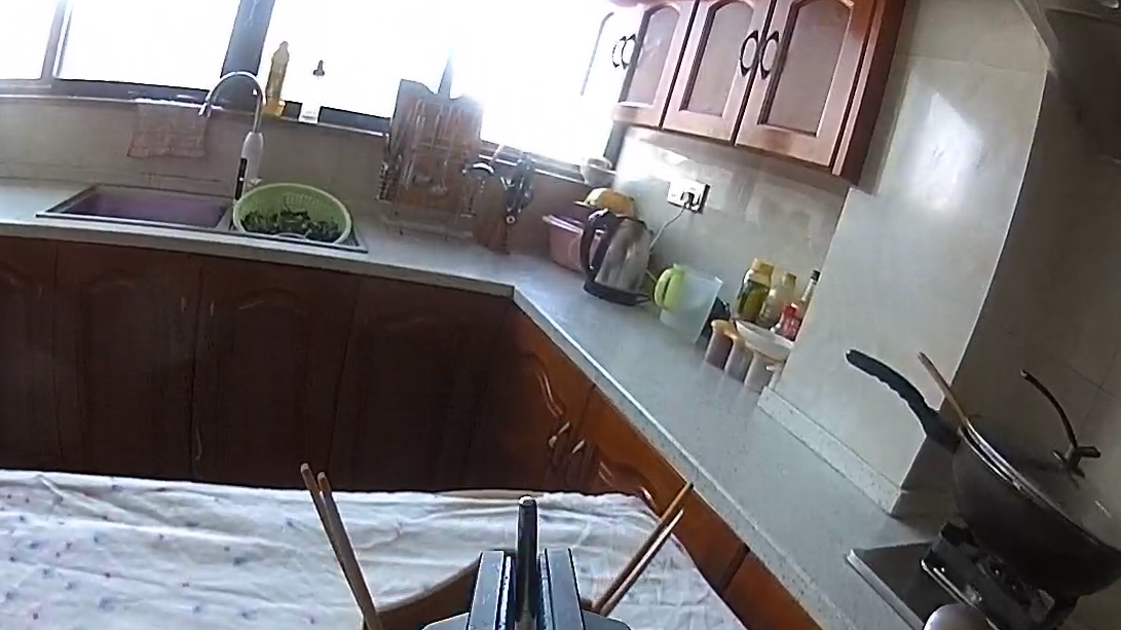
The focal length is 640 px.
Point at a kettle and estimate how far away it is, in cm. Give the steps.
Location: (612, 241)
Endpoints: (581, 253), (648, 259)
Apparent size = sqrt((648 - 581)**2 + (259 - 253)**2) = 67 px
Actual size ~ 18.0 cm
Distance = focal length * actual size / apparent size = 640 * 18.0 / 67 = 171.9 cm
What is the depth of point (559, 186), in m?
1.983
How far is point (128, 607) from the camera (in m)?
0.420
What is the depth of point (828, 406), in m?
1.010
